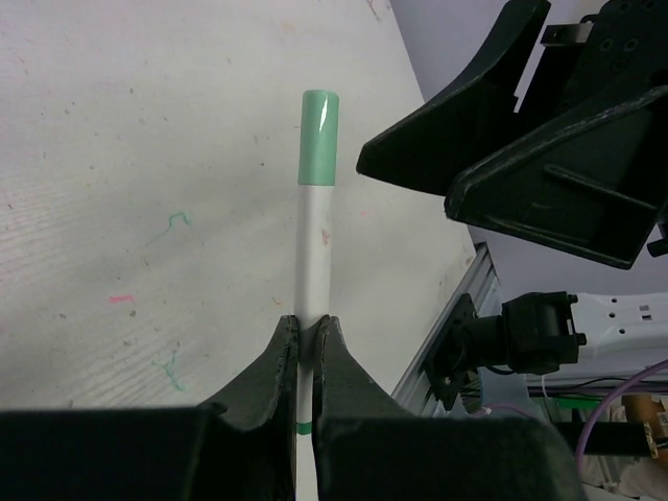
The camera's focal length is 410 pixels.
The longest visible dimension of the mint green cap @ <318, 104> is 0.03 m.
